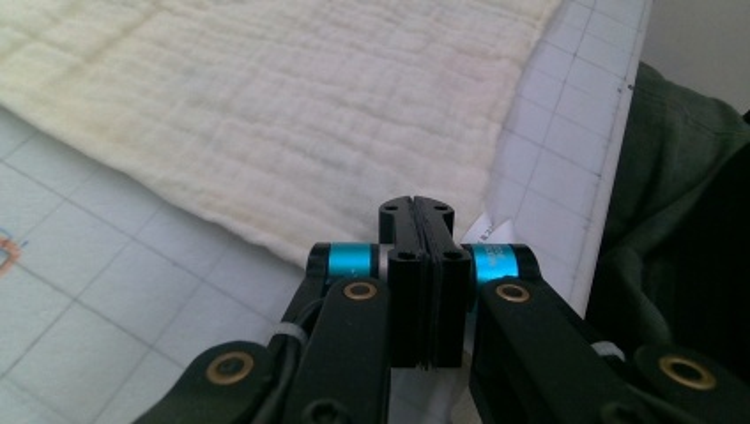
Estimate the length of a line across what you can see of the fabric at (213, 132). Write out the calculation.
Actual span ≈ 15.3 cm
Opposite edges: (46, 132), (499, 132)
Apparent span = 499 - 46 = 453 px
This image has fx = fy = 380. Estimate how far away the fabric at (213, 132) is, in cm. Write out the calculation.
Depth = focal length · actual span / apparent span = 380 · 15.3 / 453 = 12.8 cm
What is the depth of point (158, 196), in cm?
11.3
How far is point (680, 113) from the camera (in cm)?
25.8
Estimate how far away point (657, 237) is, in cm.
23.5
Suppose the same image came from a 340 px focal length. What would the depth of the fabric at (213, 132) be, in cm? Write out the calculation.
Depth = focal length · actual span / apparent span = 340 · 15.3 / 453 = 11.5 cm
